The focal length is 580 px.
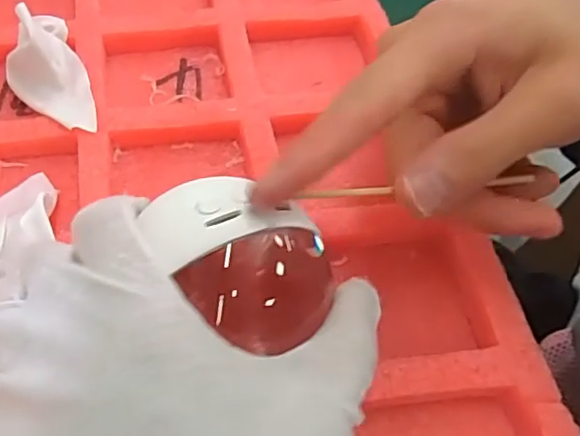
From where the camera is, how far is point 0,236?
0.231 m

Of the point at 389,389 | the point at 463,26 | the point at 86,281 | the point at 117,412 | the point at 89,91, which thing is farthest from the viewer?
the point at 89,91

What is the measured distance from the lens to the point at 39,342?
0.159m

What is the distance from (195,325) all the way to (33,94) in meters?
0.186

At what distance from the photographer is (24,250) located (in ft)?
0.707

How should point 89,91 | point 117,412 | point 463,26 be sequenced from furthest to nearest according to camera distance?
1. point 89,91
2. point 463,26
3. point 117,412

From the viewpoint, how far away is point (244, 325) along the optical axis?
0.188 metres

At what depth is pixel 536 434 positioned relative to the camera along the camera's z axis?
23.1 cm

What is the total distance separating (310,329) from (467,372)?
0.246ft

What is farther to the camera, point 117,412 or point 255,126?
point 255,126

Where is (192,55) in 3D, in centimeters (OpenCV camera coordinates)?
(-5.7, -9.2, 32.5)

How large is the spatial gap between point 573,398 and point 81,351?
0.363m

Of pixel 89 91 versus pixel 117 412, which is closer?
pixel 117 412

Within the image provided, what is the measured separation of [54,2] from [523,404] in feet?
1.068

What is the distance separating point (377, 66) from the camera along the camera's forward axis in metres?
0.197

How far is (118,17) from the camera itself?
0.313 m

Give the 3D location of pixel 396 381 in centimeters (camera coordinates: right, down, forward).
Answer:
(3.7, 6.1, 22.7)

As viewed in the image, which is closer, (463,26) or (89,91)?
(463,26)

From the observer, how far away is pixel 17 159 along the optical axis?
0.879 ft

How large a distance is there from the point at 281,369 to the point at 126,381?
0.154ft

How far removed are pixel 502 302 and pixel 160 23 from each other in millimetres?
220

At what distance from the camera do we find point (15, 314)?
0.169 meters

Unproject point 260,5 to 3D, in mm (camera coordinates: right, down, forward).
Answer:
(-19, -121, 334)
